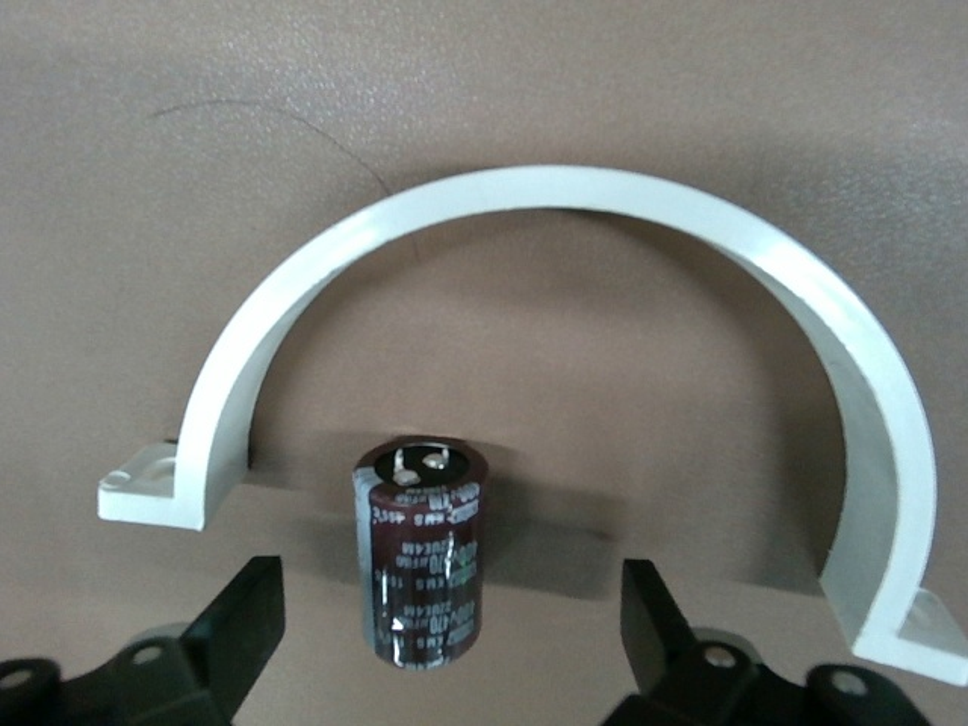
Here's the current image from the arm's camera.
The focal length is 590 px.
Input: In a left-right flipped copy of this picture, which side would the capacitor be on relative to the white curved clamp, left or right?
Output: Right
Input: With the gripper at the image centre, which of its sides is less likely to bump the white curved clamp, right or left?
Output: Left
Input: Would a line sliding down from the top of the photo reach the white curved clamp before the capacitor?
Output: No
